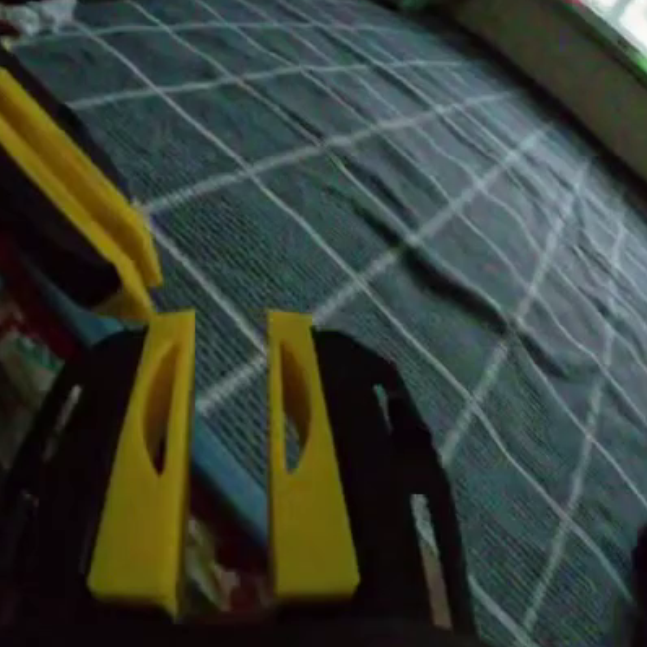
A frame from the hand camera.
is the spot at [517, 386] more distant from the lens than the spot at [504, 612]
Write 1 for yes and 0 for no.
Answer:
1
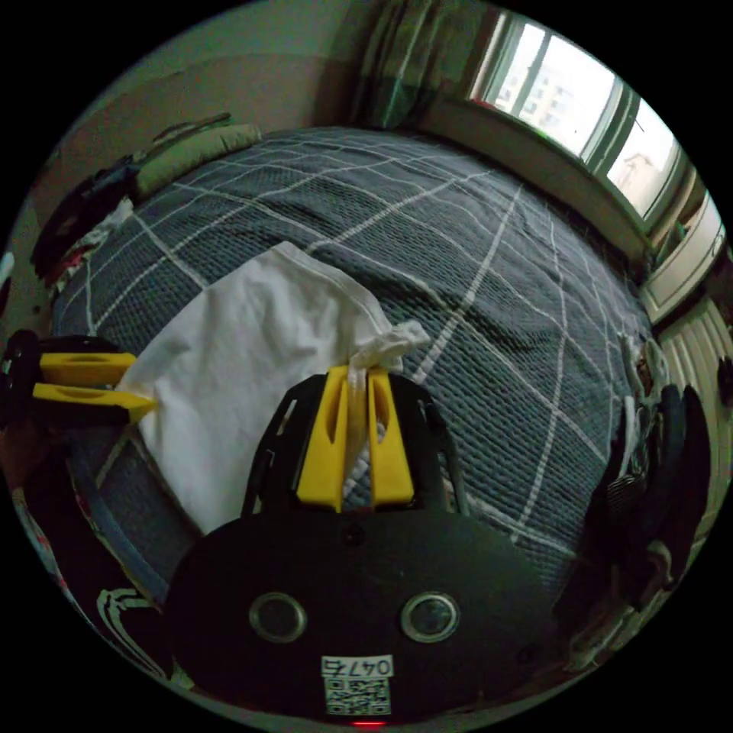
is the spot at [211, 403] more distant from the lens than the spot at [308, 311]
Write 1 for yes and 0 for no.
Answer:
0
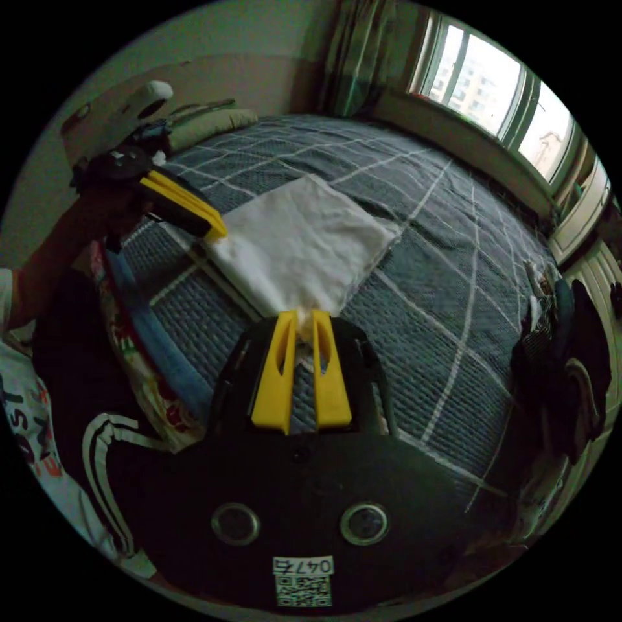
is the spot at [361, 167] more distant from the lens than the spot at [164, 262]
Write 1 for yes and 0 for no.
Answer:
1
